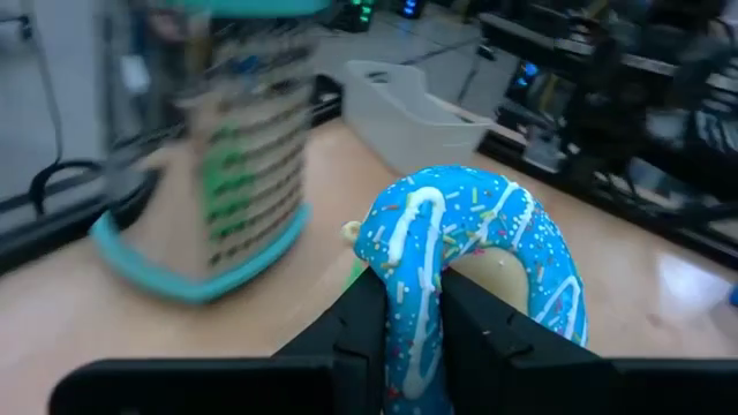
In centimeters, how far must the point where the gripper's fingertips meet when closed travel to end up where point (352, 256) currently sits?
23.5

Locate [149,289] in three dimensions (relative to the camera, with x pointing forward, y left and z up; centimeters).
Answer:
(26.0, 15.6, -5.5)

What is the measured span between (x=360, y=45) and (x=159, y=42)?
430.0 centimetres

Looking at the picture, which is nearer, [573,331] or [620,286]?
[573,331]

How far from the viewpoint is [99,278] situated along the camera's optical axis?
0.257 m

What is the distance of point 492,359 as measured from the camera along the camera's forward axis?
6.3 centimetres

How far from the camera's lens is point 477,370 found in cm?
7.0

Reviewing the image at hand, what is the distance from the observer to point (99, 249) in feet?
0.891

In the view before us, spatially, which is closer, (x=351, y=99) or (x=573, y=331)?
(x=573, y=331)

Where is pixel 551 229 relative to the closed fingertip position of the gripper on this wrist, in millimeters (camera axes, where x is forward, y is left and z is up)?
(5, -45, 13)

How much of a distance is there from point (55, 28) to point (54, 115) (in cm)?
120.9

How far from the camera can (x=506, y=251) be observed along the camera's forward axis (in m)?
0.108

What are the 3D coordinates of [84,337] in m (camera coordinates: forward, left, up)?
(0.224, 0.174, -0.076)

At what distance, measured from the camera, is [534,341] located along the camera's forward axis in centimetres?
6.3

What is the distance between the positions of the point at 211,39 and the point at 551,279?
0.176m

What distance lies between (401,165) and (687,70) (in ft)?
0.964

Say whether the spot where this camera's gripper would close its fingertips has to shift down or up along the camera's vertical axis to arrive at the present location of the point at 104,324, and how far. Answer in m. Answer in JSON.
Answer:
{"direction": "down", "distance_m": 0.052}

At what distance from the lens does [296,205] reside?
315 mm

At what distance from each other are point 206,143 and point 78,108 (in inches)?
84.85

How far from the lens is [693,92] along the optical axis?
0.346m

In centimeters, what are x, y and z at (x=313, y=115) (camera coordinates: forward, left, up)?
(52.3, 8.2, 13.3)

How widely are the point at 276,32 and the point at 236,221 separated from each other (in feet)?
0.385

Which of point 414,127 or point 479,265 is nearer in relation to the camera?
point 479,265

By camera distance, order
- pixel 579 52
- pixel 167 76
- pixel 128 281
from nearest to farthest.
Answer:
pixel 167 76
pixel 128 281
pixel 579 52

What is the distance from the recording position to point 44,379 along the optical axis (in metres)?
0.202

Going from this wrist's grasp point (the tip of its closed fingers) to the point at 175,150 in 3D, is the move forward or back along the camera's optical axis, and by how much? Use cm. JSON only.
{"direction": "forward", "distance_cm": 9.6}

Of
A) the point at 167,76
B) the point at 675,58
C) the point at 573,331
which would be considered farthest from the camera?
the point at 675,58
